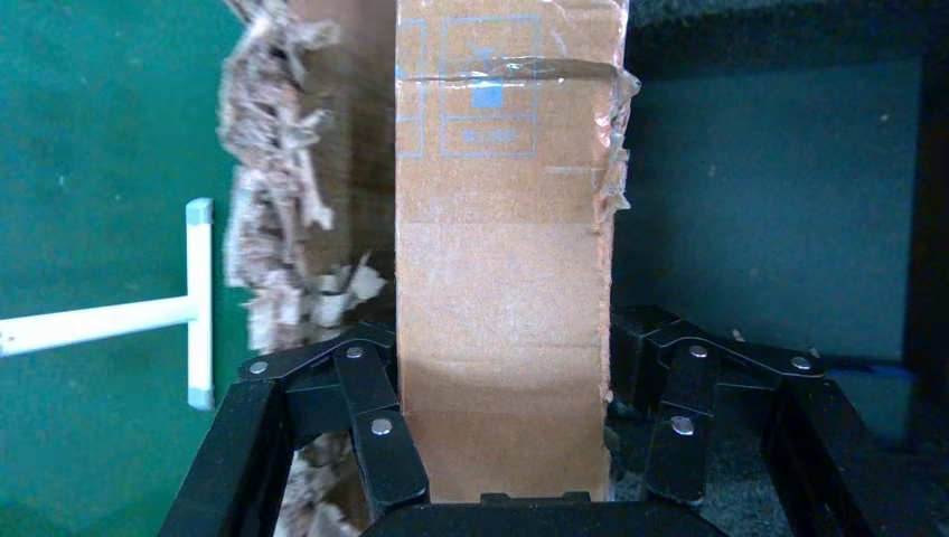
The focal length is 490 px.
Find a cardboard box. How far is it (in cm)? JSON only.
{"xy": [515, 88], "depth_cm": 11.8}
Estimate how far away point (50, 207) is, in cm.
43.6
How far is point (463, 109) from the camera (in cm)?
12.0
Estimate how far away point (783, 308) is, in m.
0.272
